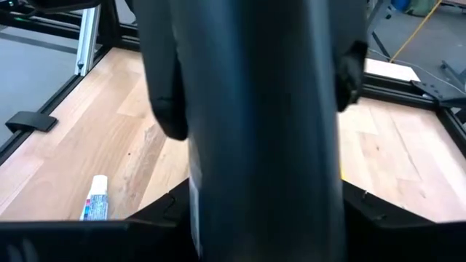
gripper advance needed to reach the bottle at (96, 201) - 12.5 cm
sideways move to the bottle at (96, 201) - left 16.6 cm
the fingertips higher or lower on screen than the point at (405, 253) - higher
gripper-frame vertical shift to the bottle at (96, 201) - down 11.0 cm
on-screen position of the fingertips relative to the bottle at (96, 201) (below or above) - above
